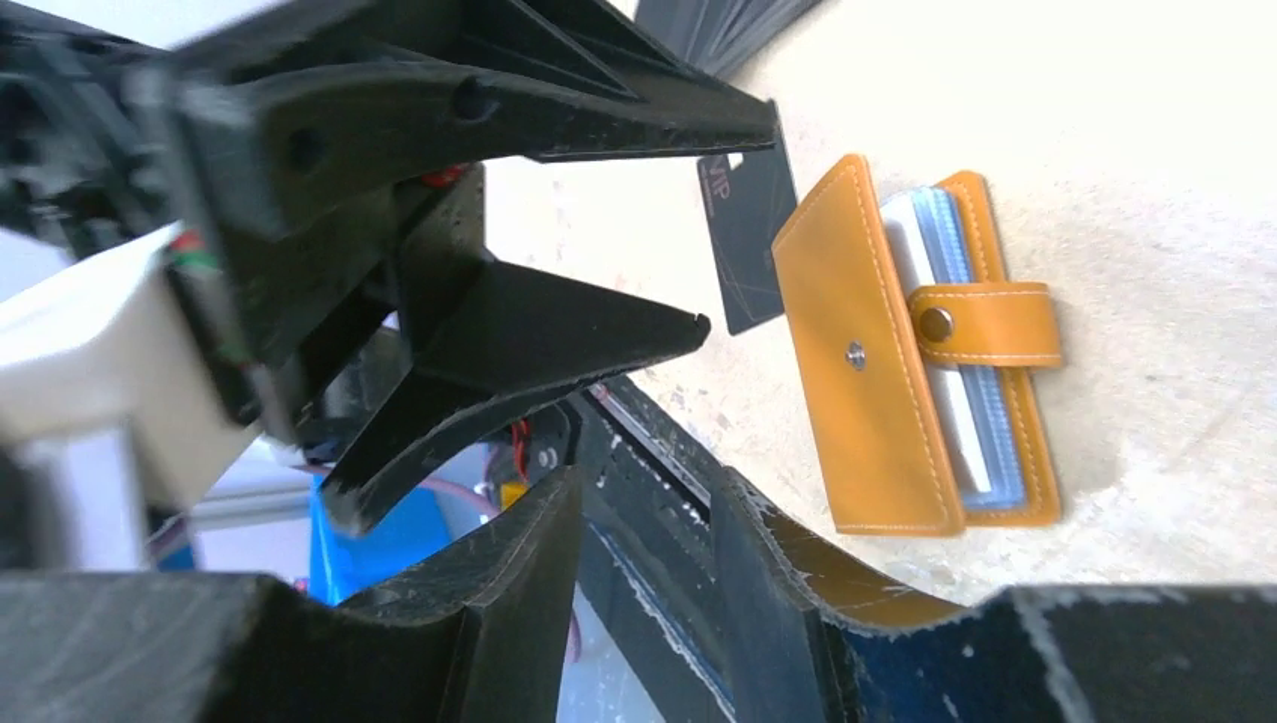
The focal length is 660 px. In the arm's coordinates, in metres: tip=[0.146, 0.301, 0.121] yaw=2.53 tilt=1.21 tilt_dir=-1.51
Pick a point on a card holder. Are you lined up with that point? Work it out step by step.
Card holder: pixel (871, 335)
Going straight down, the gripper lands at: (642, 486)
Error right in the picture ≈ 0.004 m
Error up in the picture ≈ 0.036 m
Picture right, in the arm's axes = (cos(yaw), sin(yaw)) = (cos(2.53), sin(2.53)) = (-0.819, 0.574)
Picture up, in the arm's axes = (-sin(yaw), cos(yaw)) = (-0.574, -0.819)
Move = error right × picture right + error up × picture up = 0.004 × (-0.819, 0.574) + 0.036 × (-0.574, -0.819) = (-0.024, -0.027) m
Target = tip + move = (0.146, 0.301) + (-0.024, -0.027) = (0.122, 0.274) m
Distance to move = √((-0.024)² + (-0.027)²) = 0.036 m
Lined up (within 0.02 m)? 0.036 ≥ 0.02, so no
